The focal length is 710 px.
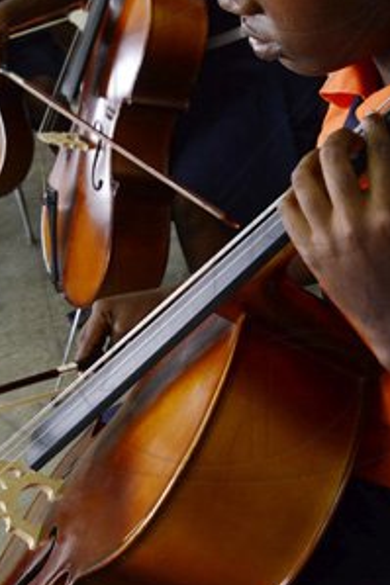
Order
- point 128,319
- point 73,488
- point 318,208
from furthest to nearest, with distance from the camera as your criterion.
point 128,319, point 73,488, point 318,208

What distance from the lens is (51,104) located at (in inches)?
60.7

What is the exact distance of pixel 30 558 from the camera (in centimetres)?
91

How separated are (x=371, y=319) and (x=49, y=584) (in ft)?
1.56

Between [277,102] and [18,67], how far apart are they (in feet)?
2.97

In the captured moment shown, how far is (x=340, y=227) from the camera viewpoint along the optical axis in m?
0.53

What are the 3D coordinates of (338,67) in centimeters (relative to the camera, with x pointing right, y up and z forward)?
(13, 21, 64)

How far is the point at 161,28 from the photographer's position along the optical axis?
146 centimetres

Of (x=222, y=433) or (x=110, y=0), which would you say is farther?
(x=110, y=0)

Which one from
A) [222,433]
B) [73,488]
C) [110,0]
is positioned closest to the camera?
[222,433]

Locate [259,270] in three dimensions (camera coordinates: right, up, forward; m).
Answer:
(0.06, 0.02, 0.68)

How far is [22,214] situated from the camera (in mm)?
2588

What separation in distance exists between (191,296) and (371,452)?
0.87ft

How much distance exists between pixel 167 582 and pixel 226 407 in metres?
0.20

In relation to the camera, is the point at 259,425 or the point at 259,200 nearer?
the point at 259,425

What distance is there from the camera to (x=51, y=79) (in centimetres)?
210

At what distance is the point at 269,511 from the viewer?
2.44 feet

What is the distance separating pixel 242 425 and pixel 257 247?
188mm

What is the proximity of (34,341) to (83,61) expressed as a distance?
0.87 meters

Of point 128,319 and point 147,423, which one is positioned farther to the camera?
point 128,319

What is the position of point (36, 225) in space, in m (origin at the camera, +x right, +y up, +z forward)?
(-0.61, 0.26, 2.70)

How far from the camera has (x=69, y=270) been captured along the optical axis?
1.66 meters

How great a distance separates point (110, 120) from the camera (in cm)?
154
